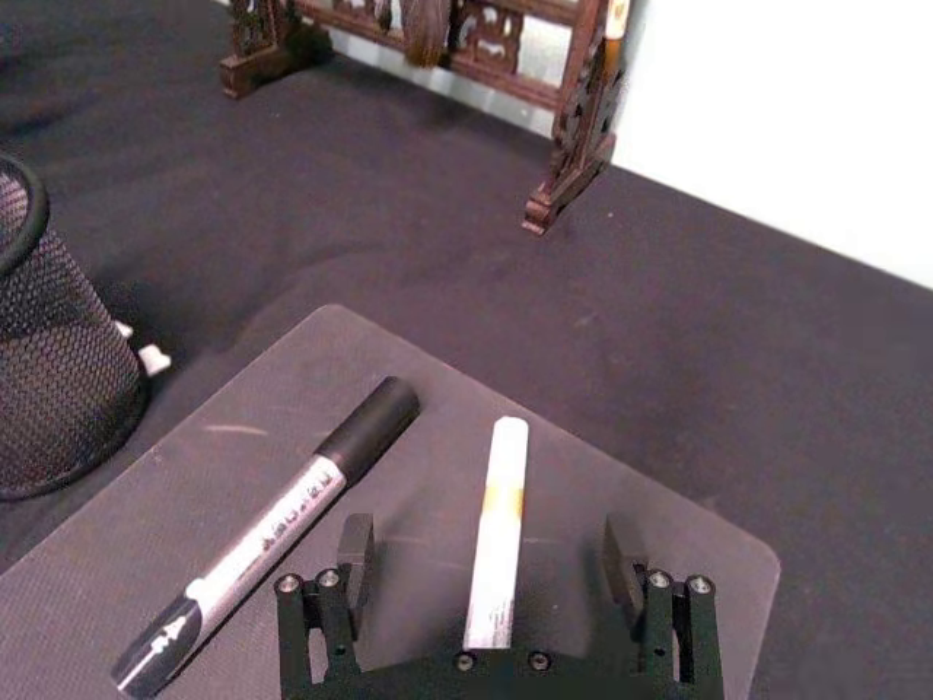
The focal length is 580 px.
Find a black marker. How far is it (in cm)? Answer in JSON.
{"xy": [292, 521], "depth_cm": 20.0}
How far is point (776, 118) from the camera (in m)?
0.313
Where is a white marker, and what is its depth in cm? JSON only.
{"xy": [505, 503], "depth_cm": 20.4}
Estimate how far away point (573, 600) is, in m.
0.203
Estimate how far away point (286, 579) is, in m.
0.139
